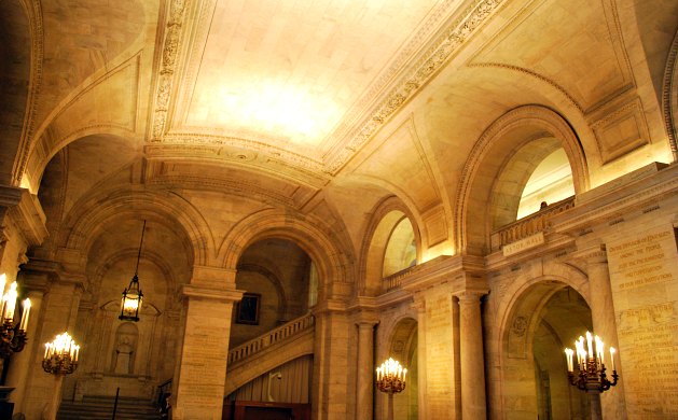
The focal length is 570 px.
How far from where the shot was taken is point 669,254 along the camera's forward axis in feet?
22.8

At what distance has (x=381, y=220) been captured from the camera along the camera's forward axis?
15.0 meters

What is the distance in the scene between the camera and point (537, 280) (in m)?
9.80

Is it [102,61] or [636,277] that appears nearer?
[636,277]

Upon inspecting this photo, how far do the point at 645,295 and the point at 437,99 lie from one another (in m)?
4.85

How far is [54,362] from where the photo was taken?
9.60 m

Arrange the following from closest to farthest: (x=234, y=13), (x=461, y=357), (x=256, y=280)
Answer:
(x=234, y=13), (x=461, y=357), (x=256, y=280)

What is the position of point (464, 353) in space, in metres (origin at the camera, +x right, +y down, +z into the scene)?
(2.34, 2.69, 10.70)

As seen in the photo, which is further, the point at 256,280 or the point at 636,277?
the point at 256,280

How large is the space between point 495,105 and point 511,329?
4128 mm

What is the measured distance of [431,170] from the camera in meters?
11.7

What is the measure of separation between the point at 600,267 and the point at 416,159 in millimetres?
4766

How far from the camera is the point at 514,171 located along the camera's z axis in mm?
11387

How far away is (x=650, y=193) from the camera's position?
7.13m

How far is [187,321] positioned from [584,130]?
1001 centimetres

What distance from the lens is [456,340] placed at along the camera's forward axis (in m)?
11.0

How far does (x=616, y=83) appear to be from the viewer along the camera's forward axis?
8.05 m

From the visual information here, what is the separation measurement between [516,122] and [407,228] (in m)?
6.09

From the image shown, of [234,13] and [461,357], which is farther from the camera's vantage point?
[461,357]

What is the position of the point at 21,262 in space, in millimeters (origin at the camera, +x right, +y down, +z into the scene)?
(-5862, 964, 10538)

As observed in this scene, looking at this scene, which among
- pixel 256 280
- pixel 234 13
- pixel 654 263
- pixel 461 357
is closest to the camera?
pixel 654 263

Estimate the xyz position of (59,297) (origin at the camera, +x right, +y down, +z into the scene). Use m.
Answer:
(-6.41, 2.02, 13.13)

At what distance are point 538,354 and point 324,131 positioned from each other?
328 inches
